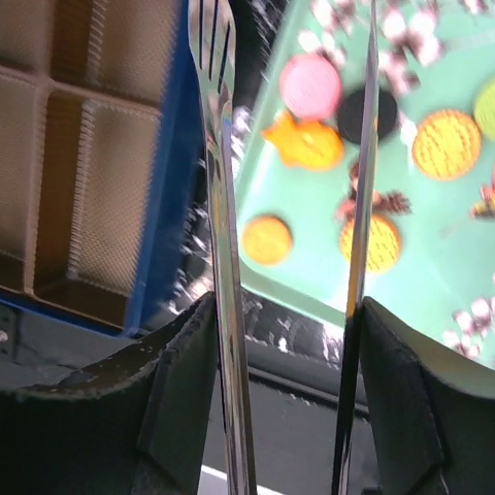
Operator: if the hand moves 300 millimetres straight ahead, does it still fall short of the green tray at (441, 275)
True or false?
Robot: False
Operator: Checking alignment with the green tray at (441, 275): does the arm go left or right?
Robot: Right
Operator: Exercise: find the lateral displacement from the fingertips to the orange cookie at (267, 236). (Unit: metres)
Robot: Left by 0.020 metres
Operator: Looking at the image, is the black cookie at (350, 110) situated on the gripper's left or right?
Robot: Right
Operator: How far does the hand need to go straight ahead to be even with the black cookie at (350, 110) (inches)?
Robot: 7.5 inches
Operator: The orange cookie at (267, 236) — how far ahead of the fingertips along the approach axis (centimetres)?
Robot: 15.1 centimetres
